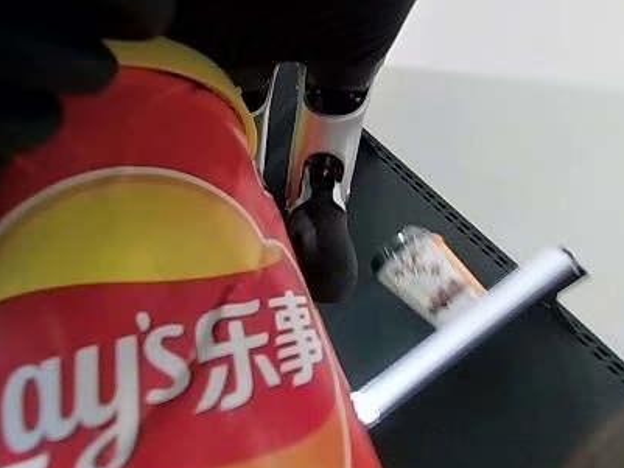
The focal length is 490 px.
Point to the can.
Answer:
(153, 426)

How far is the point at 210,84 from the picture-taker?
0.256ft

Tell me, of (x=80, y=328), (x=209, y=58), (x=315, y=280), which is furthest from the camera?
(x=315, y=280)

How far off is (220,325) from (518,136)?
828mm

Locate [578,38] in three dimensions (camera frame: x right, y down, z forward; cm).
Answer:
(36.8, -27.8, 77.7)

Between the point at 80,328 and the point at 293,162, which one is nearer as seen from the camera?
the point at 80,328

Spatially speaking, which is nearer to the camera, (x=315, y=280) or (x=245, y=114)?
(x=245, y=114)

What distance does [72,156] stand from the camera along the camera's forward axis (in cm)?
6.2

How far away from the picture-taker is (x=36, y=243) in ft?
0.188

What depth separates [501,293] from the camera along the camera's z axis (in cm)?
49.6

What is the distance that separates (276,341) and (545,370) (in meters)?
0.725

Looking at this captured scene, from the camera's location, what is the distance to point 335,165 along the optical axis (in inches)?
4.88

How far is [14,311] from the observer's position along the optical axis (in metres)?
0.055

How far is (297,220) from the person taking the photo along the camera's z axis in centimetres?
11.8

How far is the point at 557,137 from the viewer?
78.8cm

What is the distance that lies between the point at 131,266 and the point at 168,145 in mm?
19

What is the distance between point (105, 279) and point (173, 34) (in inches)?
1.59

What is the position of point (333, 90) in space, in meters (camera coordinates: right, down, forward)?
(0.004, -0.030, 0.106)
